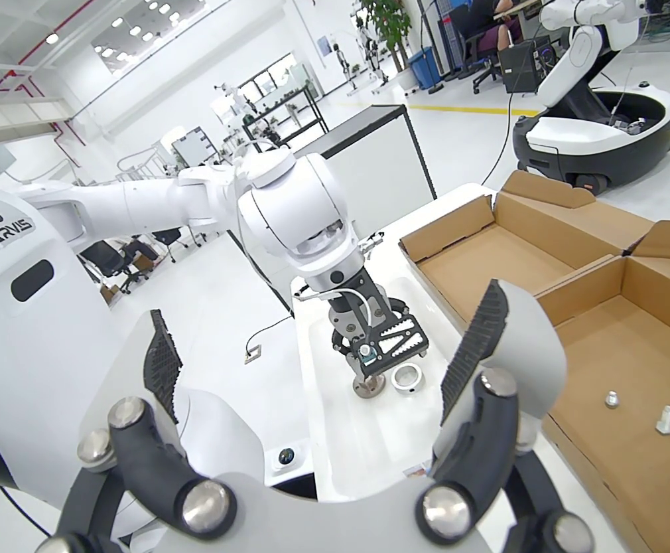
> Would the spot at pixel (306, 247) be more than 18 cm from the camera in this shot? Return a boolean.
True
> what is distance between the spot at pixel (22, 331) and the spot at pixel (306, 247)
Reply in plain English.
The direct distance between the spot at pixel (22, 331) and the spot at pixel (306, 247) works out to 29.8 cm.
> Not the pixel distance, the real one: how far is the spot at pixel (603, 314) from the spot at pixel (617, 66)? Reply in plain English.
The spot at pixel (603, 314) and the spot at pixel (617, 66) are 330.9 cm apart.
> Depth ordering question: the spot at pixel (394, 219) in front of the spot at pixel (72, 167) relative to the camera? Return a boolean.
True
> Tell me which of the spot at pixel (617, 66) and the spot at pixel (603, 314) sits nearer to the lens. Reply in plain English.
Between the spot at pixel (617, 66) and the spot at pixel (603, 314), the one that comes first in depth is the spot at pixel (603, 314).
> Give me the range from the camera to the spot at pixel (22, 331). Reply in plain English.
In this image, the depth of the spot at pixel (22, 331) is roughly 30.2 cm.
